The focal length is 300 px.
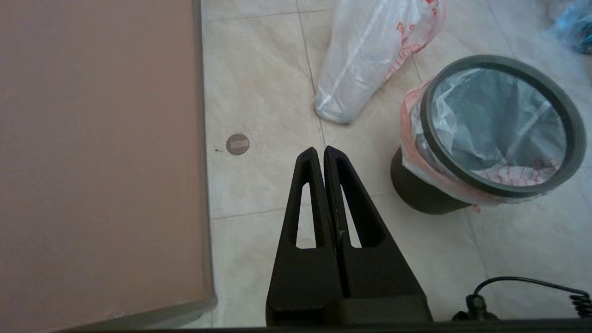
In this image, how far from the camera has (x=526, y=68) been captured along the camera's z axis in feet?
1.710

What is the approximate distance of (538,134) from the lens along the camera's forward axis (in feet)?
1.717

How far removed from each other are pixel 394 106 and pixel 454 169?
0.388 m

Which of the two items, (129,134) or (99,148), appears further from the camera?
(129,134)

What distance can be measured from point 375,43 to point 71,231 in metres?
0.672

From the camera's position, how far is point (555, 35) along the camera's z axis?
907 millimetres

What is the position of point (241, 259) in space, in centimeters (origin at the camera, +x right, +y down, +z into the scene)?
(-12.2, 20.1, 67.5)

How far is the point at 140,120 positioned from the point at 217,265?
37.3 centimetres

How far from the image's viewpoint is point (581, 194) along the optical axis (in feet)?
2.373

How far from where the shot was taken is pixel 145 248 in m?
0.397

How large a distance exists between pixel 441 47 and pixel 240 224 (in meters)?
0.777

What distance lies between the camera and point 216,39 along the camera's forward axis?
907 millimetres

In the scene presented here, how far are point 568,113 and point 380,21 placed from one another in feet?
1.319

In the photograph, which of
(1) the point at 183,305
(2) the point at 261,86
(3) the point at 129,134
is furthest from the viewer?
(2) the point at 261,86

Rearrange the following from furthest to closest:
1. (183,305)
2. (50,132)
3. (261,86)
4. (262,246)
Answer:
1. (261,86)
2. (262,246)
3. (183,305)
4. (50,132)

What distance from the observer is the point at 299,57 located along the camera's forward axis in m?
0.893

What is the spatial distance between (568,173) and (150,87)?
670 millimetres

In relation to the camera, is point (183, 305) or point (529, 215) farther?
point (529, 215)

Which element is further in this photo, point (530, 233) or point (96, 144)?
point (530, 233)

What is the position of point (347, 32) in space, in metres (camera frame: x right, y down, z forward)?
(0.127, -0.337, 0.724)

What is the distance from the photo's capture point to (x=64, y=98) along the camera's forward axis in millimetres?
288

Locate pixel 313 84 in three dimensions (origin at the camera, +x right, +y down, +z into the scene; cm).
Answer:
(5.2, -24.7, 85.8)

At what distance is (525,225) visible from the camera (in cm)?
69.9
